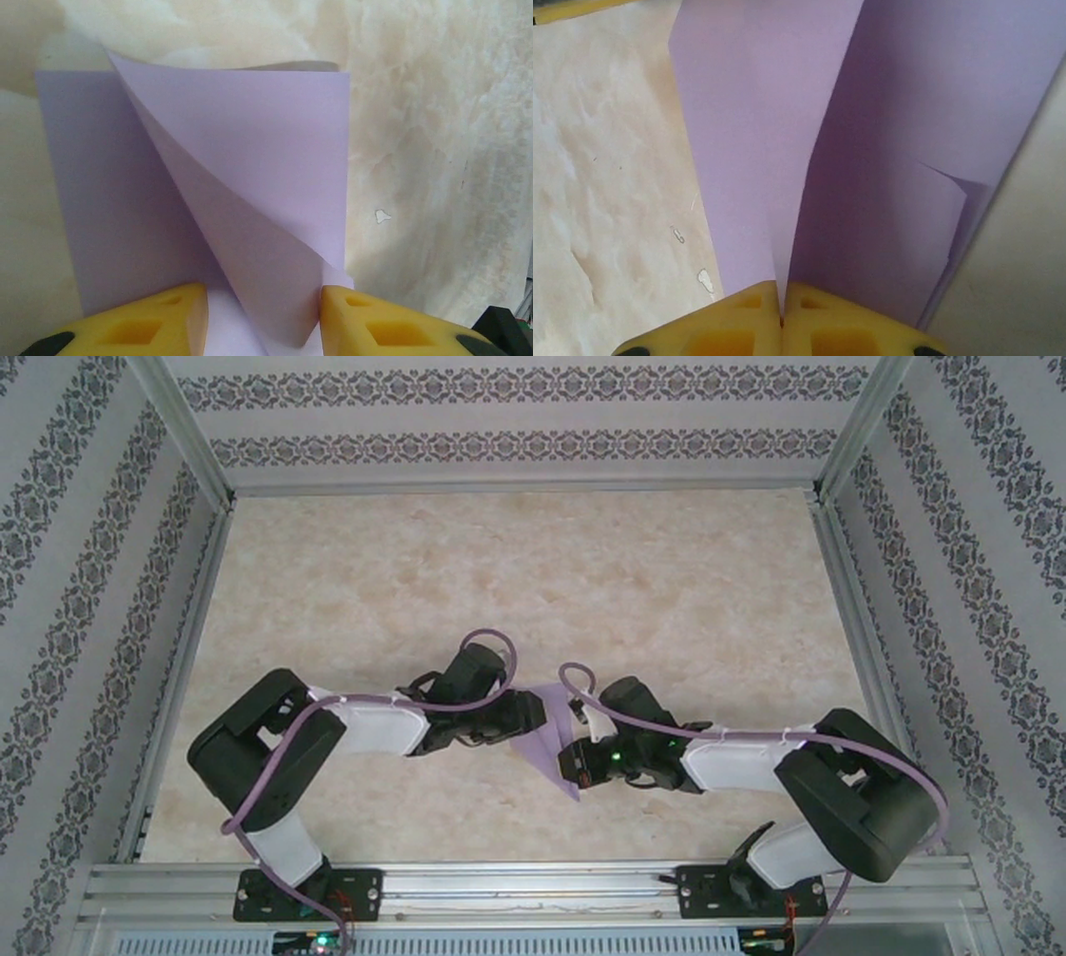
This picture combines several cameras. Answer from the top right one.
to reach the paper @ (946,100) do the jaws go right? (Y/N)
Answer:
Y
